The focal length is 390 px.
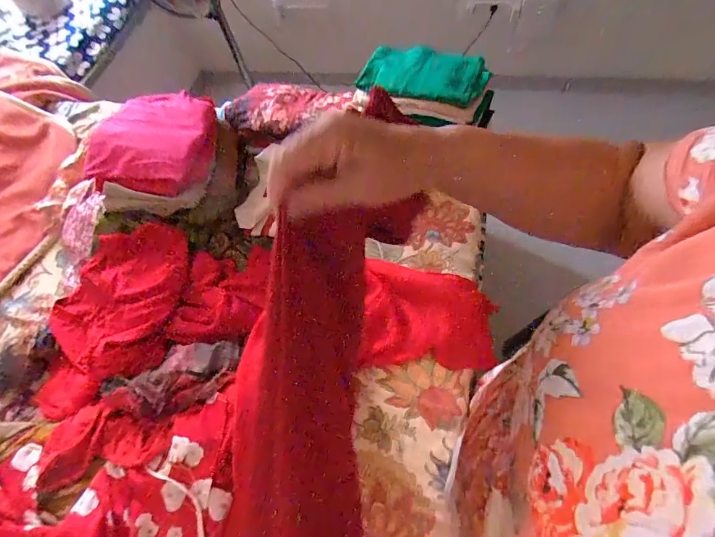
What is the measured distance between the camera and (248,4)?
54.02 inches

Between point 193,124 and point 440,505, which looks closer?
point 440,505

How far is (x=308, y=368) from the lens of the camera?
69.5 cm

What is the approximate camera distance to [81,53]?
53.90 inches

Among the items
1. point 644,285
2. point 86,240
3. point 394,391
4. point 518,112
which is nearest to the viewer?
point 644,285

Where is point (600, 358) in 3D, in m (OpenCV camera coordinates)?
(0.136, 0.050, 0.215)

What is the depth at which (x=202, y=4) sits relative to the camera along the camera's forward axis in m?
1.310

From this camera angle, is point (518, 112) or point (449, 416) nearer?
point (449, 416)

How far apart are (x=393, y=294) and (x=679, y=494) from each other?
587mm

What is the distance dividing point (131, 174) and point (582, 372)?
839 millimetres

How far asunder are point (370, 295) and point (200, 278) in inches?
13.27

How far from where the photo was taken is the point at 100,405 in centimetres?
67.4

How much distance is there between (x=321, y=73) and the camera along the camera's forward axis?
1.652m

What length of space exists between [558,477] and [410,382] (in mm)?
502

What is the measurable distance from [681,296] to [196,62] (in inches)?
72.87

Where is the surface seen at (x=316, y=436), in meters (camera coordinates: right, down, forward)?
(-0.069, 0.285, 0.654)

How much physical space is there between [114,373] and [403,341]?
0.528 meters

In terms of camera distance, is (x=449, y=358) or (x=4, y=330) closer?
(x=449, y=358)

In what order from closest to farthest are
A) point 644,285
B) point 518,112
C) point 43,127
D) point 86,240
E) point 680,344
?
1. point 680,344
2. point 644,285
3. point 86,240
4. point 518,112
5. point 43,127

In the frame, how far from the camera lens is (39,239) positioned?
0.934 meters

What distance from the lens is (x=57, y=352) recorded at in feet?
2.433

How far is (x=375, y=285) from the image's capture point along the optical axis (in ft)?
2.415

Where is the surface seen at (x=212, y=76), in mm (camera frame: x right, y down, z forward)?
(-621, -821, 1671)
